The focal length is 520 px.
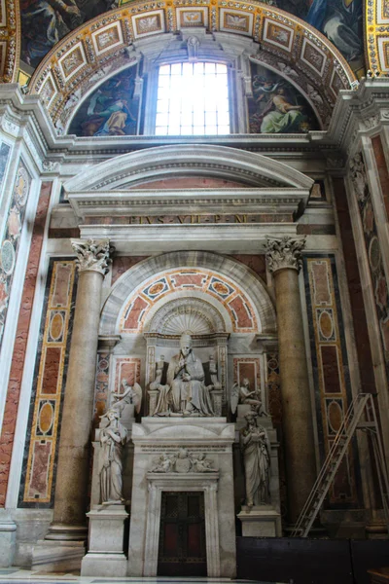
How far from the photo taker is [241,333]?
1150 cm

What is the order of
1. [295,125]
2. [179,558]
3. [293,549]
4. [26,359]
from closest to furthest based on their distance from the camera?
[293,549] → [179,558] → [26,359] → [295,125]

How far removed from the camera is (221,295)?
39.2 feet

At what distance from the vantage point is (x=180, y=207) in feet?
39.4

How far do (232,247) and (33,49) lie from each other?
7260 mm

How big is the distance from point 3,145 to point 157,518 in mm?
8229

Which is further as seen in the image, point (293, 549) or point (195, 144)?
point (195, 144)

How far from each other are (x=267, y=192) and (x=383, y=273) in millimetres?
3204

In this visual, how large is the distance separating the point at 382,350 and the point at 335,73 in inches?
287

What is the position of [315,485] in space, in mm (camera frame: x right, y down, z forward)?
(2166, 3454, 9367)

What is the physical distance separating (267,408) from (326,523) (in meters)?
2.35

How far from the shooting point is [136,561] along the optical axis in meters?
8.70

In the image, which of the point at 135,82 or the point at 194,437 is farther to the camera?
the point at 135,82

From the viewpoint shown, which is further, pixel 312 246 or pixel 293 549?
pixel 312 246

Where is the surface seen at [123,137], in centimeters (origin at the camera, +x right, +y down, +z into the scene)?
(-182, -392, 1330)

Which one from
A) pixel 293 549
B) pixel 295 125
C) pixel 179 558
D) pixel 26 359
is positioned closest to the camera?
pixel 293 549

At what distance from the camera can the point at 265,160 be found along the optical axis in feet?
40.0

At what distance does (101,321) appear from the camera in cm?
1165

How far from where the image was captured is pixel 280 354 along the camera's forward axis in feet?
35.3

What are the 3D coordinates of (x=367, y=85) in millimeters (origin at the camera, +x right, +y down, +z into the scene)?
(3676, -4401, 11148)

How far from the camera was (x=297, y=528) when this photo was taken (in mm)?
9008

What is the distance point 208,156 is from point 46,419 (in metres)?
6.92

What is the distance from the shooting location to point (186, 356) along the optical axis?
10711 millimetres
